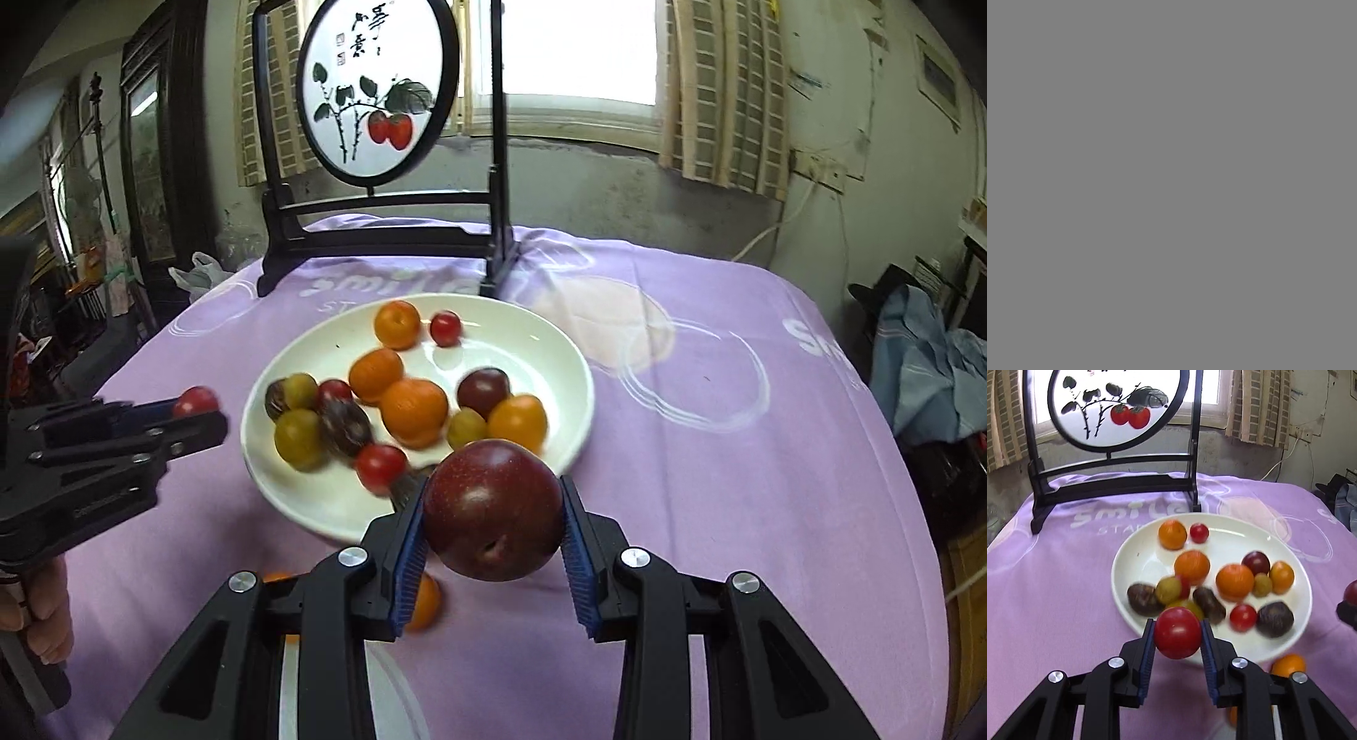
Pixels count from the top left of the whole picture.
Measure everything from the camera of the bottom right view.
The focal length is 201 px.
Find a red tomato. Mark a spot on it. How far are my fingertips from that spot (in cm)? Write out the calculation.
Where the fingertips would meet: at (1176, 628), depth ≈ 13.1 cm
Red tomato: at (1178, 637), depth ≈ 10.2 cm
Ahead = object depth − fingertip depth = 10.2 − 13.1 = -2.9 cm
Right of the fingertips ≈ 0.1 cm
Down from the fingertips ≈ -0.3 cm
Total distance = √(ahead² + right² + down²) = √((-2.9)² + 0.1² + (-0.3)²) = 2.9 cm
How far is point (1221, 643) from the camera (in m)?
0.10
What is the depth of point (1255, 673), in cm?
6.9
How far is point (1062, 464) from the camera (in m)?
0.81
